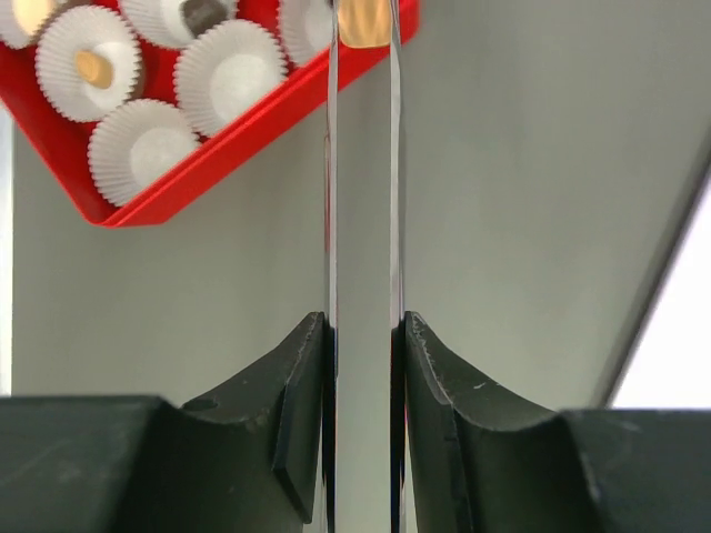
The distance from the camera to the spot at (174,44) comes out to 28.4 cm.
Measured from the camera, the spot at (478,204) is 30.0 cm away.
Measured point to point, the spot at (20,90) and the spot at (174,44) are 10.5 cm apart.
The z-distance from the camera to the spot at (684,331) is 29.3 cm.
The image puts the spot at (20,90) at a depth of 28.1 cm.
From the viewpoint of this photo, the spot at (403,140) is 29.9 cm away.
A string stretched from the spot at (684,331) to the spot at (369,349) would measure 21.8 cm.
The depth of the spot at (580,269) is 29.7 cm.
